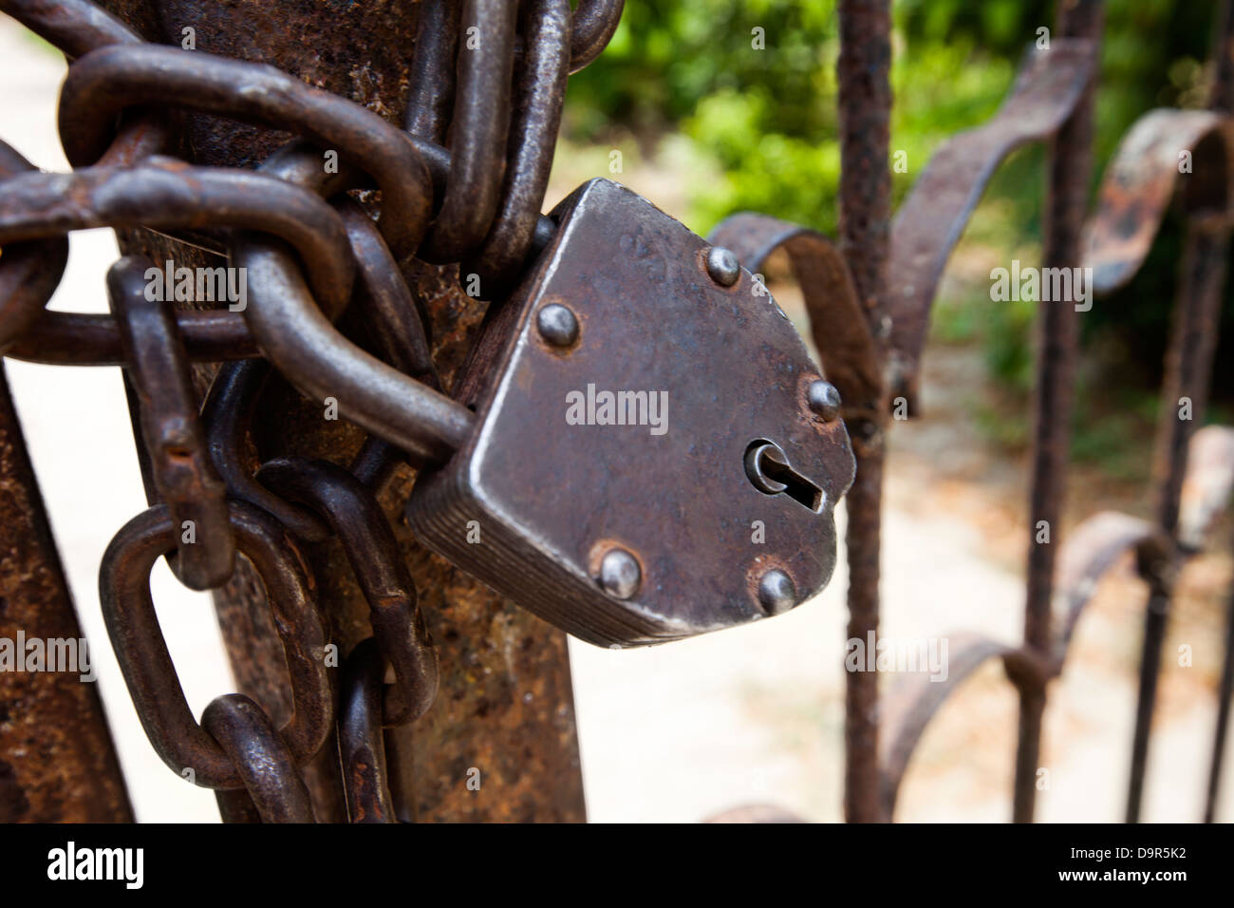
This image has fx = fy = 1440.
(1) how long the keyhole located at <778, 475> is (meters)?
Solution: 0.015
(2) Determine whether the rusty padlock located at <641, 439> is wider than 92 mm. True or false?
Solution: False.
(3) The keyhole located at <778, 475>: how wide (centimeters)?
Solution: 0.6
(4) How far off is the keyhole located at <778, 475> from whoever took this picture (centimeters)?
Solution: 22.5
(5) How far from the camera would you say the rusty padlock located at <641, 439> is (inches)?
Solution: 8.3
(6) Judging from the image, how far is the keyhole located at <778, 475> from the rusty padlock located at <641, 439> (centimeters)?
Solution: 2.7
